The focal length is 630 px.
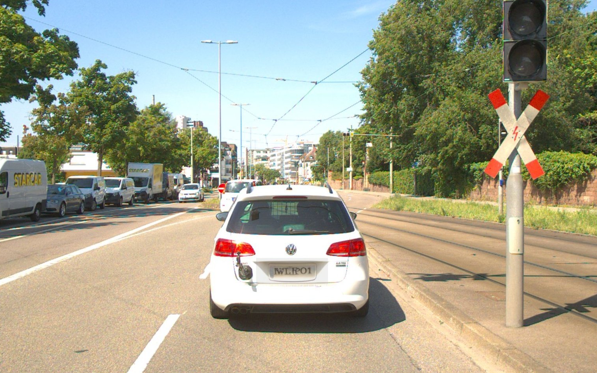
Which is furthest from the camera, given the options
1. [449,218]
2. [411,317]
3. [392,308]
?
[449,218]

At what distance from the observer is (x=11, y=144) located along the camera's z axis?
29.2 m

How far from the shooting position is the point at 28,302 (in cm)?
812

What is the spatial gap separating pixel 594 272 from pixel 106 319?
738 centimetres

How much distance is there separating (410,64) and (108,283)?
1631 inches

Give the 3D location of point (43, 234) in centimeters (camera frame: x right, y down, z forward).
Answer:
(-799, 145, 1972)

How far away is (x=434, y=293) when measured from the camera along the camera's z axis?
8.08 meters

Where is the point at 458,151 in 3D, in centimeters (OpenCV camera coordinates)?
(1125, -237, 4484)

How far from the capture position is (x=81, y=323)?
701 cm

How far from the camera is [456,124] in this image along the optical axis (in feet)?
174

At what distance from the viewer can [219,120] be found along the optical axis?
4120 cm

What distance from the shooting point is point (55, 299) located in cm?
839

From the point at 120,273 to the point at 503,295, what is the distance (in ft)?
20.4

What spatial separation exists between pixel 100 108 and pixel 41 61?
888 inches

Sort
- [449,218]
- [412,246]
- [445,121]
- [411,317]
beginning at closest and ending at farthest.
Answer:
[411,317] < [412,246] < [449,218] < [445,121]

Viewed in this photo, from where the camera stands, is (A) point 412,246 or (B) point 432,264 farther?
(A) point 412,246

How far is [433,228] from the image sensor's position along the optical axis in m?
20.0

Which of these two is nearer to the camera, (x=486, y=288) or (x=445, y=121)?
(x=486, y=288)

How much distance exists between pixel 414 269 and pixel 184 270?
13.0ft

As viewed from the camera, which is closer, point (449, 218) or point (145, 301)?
point (145, 301)

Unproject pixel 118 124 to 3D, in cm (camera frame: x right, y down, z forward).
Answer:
(-1355, -444, 4728)

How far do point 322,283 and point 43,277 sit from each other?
20.6 feet

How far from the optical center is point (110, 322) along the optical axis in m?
7.10
